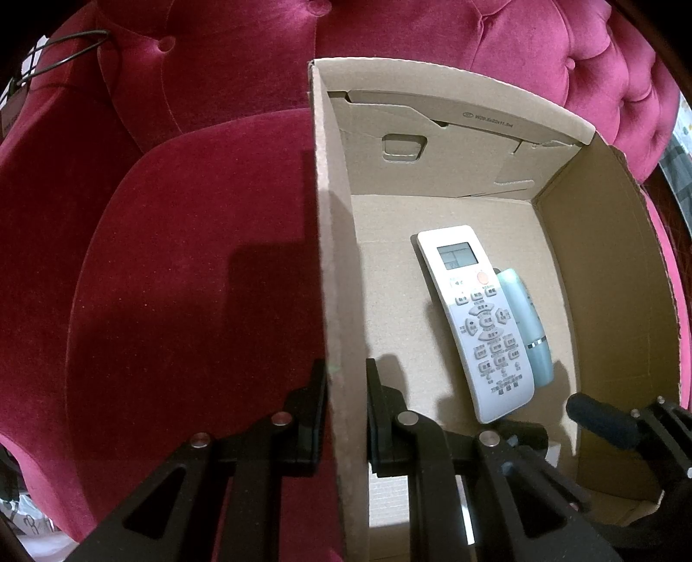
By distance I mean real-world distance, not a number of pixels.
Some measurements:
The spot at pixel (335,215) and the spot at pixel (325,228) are 1.0 centimeters apart.
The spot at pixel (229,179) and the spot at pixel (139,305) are 13.9 centimeters apart.
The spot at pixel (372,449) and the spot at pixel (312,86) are 13.8 centimeters apart.
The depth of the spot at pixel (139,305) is 17.4 centimeters.
